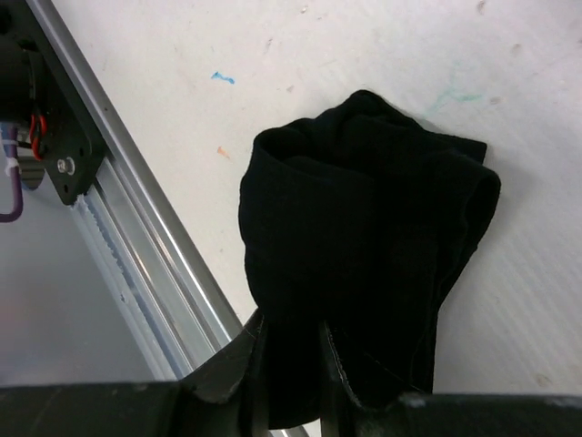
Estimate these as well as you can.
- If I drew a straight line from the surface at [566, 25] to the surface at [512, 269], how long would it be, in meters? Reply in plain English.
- About 0.071 m, straight-line.
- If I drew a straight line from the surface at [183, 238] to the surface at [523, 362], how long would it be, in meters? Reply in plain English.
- About 0.172 m, straight-line.
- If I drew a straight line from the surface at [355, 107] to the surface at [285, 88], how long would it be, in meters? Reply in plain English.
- About 0.038 m, straight-line.
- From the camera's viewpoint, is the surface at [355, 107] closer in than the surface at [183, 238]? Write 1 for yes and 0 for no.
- 1
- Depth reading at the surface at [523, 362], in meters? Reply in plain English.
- 0.119 m.
